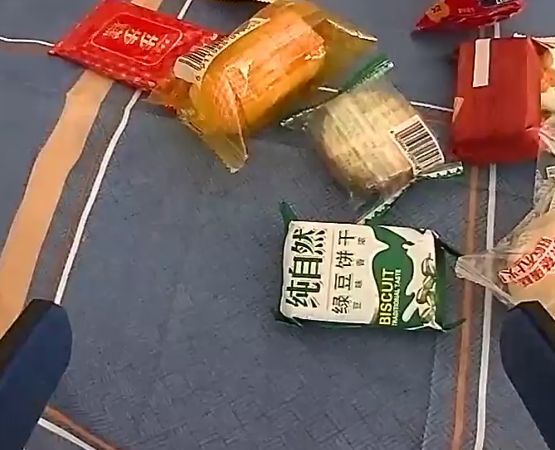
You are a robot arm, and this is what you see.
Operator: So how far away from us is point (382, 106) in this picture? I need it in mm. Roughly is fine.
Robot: Depth: 236 mm.
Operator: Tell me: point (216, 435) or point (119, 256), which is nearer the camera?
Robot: Point (216, 435) sits closer.
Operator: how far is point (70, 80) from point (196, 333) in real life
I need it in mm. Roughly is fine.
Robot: Roughly 179 mm in a straight line.
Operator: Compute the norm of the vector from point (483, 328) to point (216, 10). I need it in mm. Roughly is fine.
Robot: Somewhere around 244 mm.
